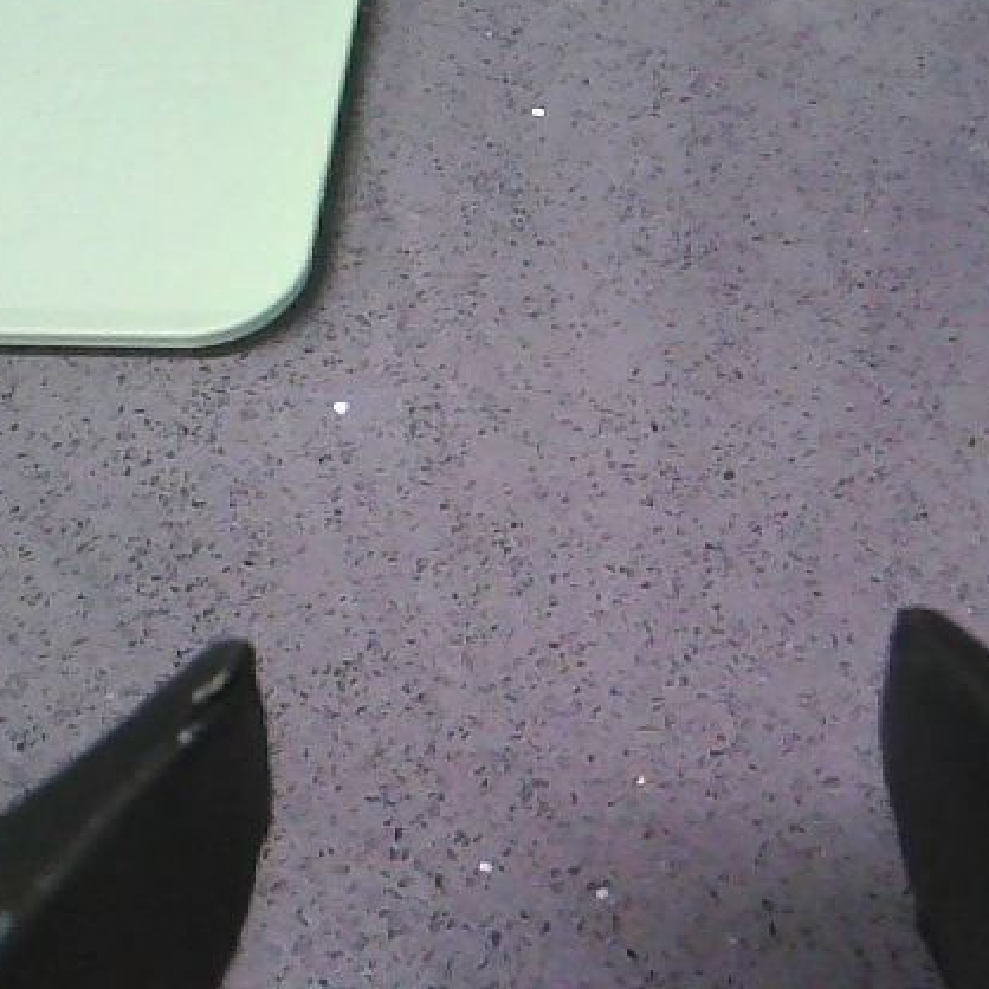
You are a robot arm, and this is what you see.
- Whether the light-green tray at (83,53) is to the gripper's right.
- no
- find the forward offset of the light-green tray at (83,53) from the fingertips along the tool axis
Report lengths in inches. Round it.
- 14 in
